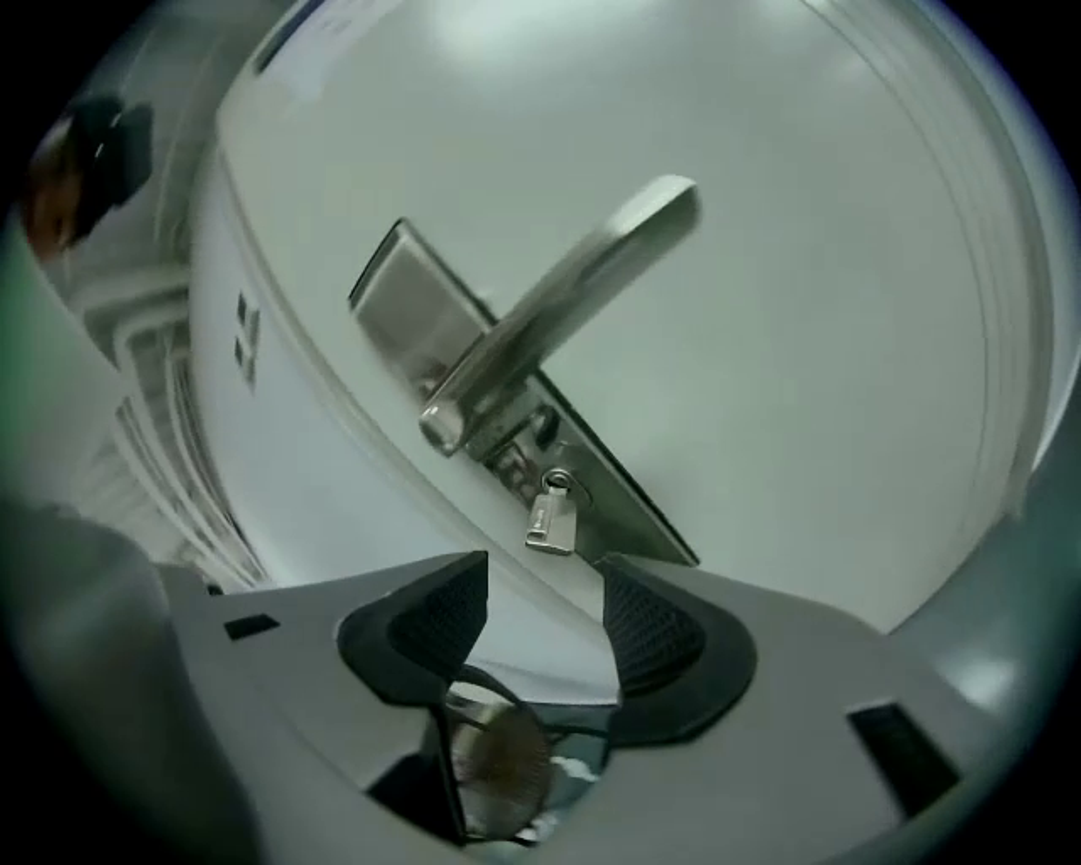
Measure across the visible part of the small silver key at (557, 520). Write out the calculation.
True size ≈ 2.5 cm
Endpoints: (529, 517), (576, 522)
Size in pixels = sqrt((576 - 529)^2 + (522 - 517)^2) = 47 px
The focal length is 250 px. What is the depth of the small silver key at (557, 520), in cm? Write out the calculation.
Distance from the camera = focal length * true size / size in pixels = 250 * 2.5 / 47 = 13.3 cm
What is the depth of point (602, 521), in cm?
16.3
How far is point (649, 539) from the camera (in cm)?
16.2
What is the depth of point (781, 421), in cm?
12.5
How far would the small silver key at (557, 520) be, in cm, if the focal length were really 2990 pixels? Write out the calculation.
Distance from the camera = focal length * true size / size in pixels = 2990 * 2.5 / 47 = 159.0 cm
